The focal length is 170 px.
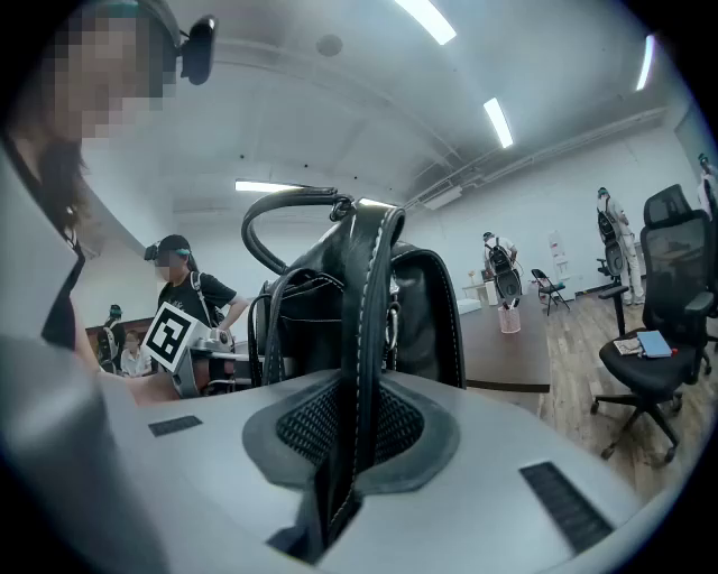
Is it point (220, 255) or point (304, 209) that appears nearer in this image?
point (220, 255)

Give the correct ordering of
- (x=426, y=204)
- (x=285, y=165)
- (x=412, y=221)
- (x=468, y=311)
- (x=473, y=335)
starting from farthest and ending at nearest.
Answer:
(x=412, y=221), (x=426, y=204), (x=285, y=165), (x=468, y=311), (x=473, y=335)

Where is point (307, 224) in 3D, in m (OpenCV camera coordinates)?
(-1.328, -1.557, 4.171)

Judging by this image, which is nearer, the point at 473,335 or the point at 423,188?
the point at 473,335

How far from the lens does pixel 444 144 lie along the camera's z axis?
2.543 meters

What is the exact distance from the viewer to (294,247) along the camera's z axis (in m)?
3.917

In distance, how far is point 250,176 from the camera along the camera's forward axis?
2365 millimetres

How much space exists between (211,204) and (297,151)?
2.019 meters

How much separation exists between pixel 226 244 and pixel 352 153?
10.108 ft

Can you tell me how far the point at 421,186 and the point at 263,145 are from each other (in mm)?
3766

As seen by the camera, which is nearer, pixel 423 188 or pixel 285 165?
pixel 285 165

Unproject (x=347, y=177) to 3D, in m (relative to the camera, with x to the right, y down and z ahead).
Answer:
(-0.245, -2.224, 3.176)

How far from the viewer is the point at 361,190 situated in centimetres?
367.6

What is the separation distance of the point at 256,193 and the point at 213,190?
31.97 inches

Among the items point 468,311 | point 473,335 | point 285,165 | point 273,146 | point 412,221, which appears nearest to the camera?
point 473,335

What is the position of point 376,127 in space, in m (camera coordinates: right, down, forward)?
(0.277, -2.515, 2.120)

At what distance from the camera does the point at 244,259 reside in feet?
10.323

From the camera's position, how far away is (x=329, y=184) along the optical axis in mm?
3225

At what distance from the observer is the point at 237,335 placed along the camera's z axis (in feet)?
9.217

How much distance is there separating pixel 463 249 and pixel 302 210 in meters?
4.139

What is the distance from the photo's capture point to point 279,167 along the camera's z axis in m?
2.435

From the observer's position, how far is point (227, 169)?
2.029 m

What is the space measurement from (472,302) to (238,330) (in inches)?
146.21
